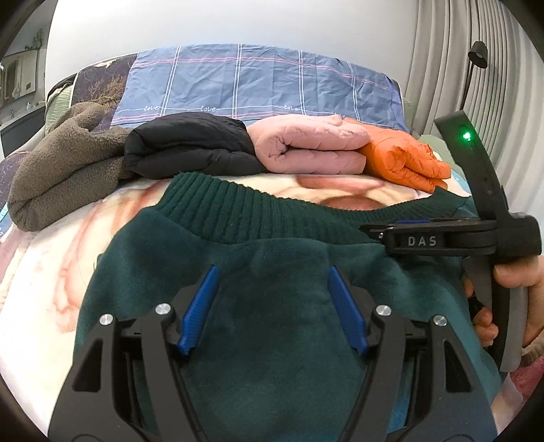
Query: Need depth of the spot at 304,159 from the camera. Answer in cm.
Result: 32.1 cm
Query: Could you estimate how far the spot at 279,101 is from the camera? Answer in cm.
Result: 82.5 cm
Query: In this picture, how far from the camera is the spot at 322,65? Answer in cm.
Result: 85.1 cm
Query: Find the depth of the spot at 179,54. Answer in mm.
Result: 695 mm
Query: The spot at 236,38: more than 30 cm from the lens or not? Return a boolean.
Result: true
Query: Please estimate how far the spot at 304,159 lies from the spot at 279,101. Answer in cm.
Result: 65.4 cm
